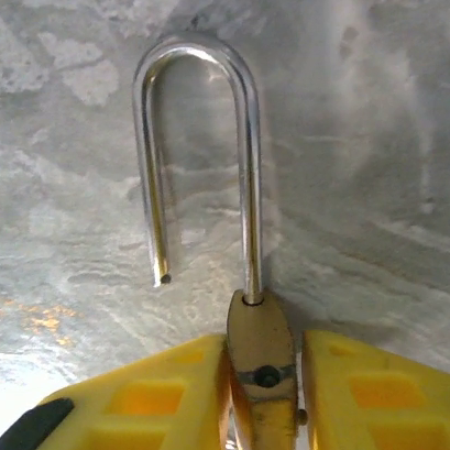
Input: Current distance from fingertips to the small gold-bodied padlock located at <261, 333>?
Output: 12 millimetres from the fingertips.
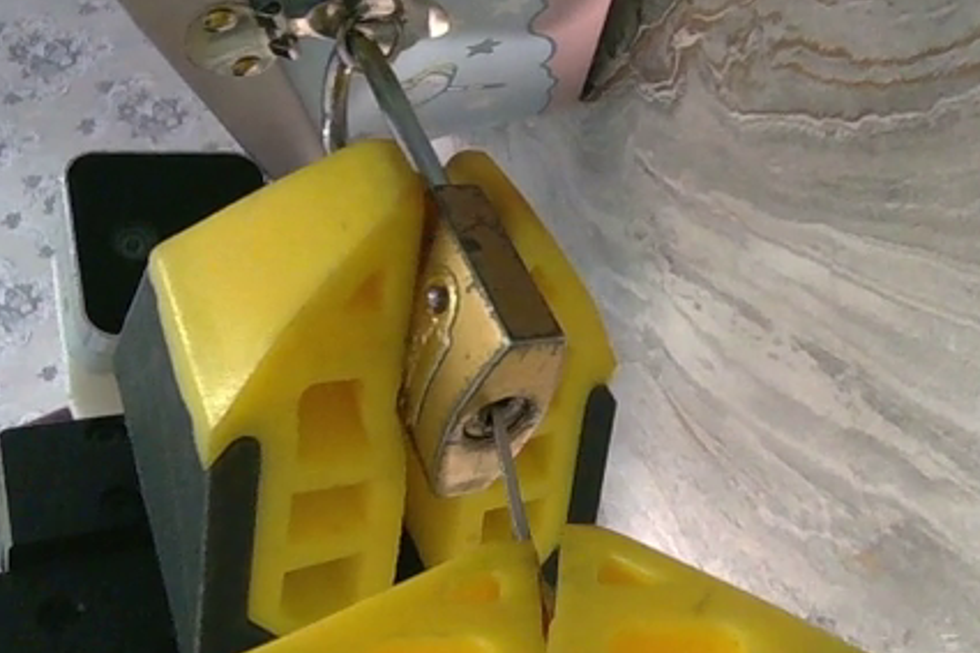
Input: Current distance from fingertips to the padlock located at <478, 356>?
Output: 24 millimetres from the fingertips.
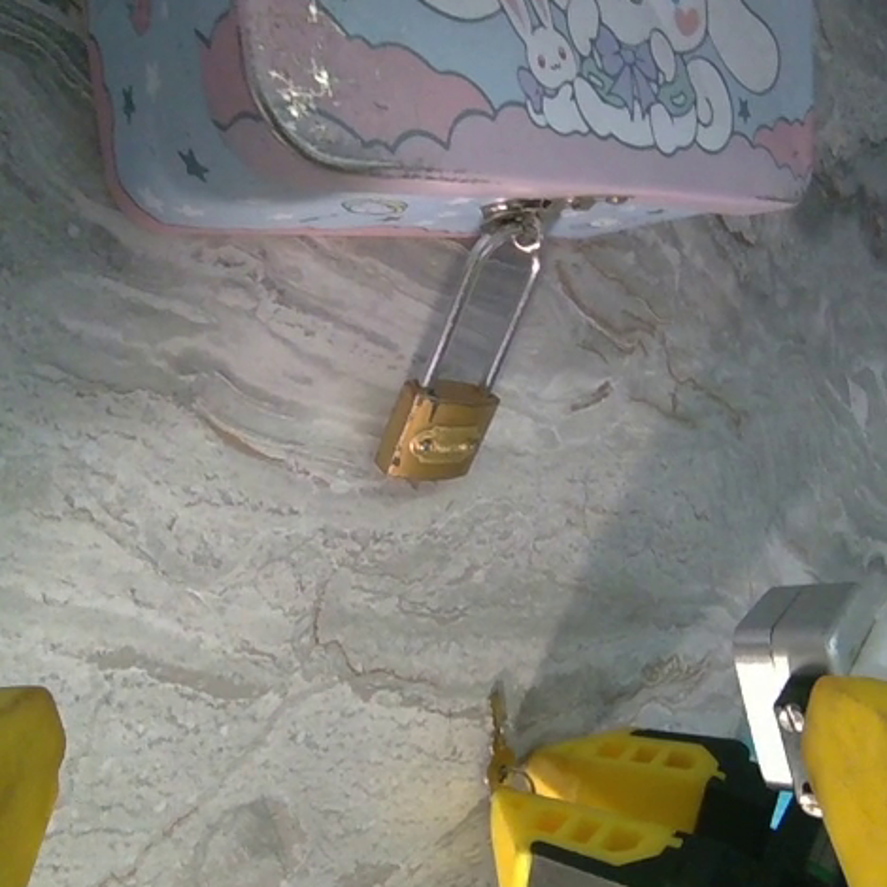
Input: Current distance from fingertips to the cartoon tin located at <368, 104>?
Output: 90 millimetres from the fingertips.
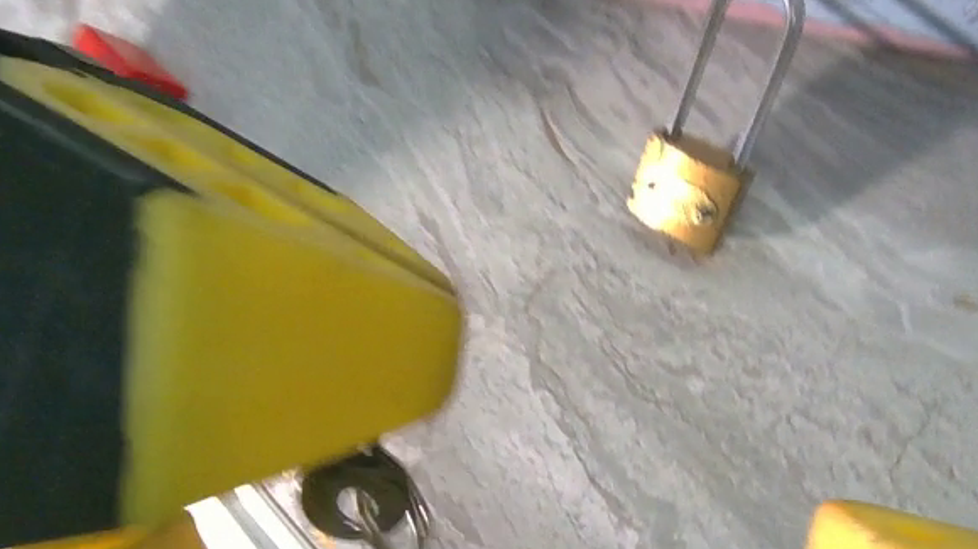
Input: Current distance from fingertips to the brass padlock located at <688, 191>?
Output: 118 millimetres from the fingertips.
